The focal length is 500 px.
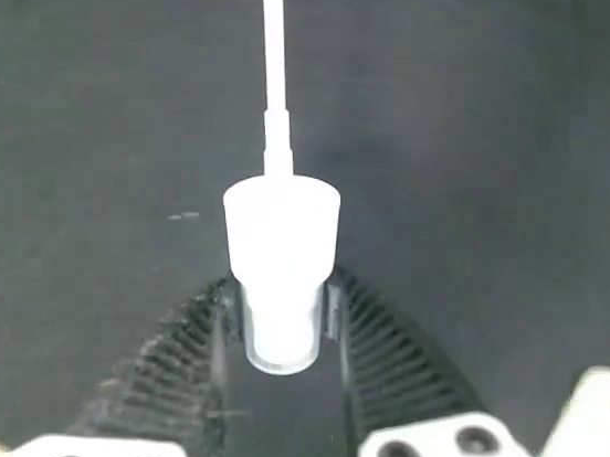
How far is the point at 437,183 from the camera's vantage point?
151 mm

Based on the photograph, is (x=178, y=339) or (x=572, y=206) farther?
(x=572, y=206)

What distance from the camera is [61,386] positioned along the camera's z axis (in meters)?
0.151

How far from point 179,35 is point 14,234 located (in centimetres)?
6.7

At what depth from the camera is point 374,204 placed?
150 mm

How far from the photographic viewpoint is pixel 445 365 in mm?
96

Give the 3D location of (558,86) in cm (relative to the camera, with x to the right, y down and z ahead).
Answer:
(7.6, -4.3, 14.9)

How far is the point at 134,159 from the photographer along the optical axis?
133 millimetres

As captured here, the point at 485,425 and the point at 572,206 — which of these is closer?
the point at 485,425

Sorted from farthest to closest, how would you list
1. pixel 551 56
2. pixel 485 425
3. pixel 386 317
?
pixel 551 56 → pixel 386 317 → pixel 485 425

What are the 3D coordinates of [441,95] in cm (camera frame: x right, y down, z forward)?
(3.9, -3.8, 14.2)

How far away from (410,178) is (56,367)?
11.8cm

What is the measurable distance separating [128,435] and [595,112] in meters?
0.154

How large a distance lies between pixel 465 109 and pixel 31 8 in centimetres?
11.5

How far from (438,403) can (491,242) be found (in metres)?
0.086

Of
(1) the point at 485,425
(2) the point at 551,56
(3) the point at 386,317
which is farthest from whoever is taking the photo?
(2) the point at 551,56

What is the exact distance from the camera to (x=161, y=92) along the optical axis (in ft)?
0.422

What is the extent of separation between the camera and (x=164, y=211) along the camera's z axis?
5.48 inches

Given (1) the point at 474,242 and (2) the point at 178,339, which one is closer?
(2) the point at 178,339

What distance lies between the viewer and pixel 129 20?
122 millimetres

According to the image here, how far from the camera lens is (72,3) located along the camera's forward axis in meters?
0.118

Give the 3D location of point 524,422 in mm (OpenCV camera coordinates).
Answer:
(83, 73, 190)

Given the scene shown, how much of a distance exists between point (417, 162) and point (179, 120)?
0.069m
